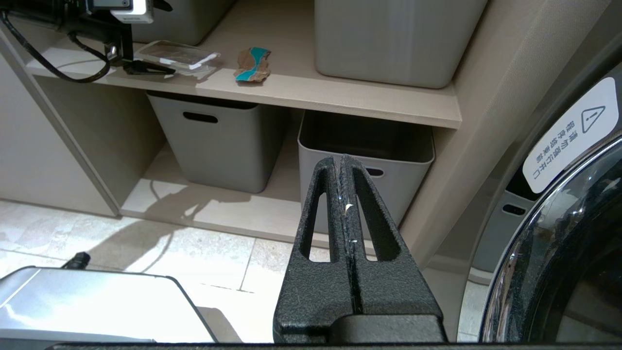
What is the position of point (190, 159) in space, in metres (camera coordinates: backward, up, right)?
(-0.806, 0.044, -0.314)

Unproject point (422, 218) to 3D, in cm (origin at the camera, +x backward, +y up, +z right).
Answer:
(-63.6, -8.4, 21.8)

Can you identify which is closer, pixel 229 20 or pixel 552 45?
pixel 552 45

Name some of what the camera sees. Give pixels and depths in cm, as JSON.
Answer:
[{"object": "packet", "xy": [175, 54], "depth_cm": 55.3}, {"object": "round machine door", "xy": [558, 243], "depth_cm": 25.8}]

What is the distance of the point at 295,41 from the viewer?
0.620m

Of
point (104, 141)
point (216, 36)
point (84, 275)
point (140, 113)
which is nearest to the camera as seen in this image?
point (84, 275)

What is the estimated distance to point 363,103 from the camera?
0.502m

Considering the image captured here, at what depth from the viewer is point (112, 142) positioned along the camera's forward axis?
0.754 meters

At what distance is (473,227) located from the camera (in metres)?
0.580

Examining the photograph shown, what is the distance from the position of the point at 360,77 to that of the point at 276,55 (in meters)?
0.168

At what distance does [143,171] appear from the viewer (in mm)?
898

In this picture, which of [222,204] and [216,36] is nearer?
[216,36]

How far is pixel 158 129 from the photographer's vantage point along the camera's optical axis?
3.072 feet

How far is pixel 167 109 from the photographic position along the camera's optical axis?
68.2 cm

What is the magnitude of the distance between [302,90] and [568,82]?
0.347 meters

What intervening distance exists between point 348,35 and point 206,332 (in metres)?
0.486

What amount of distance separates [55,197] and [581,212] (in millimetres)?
1025

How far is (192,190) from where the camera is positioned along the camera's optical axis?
88.1 cm
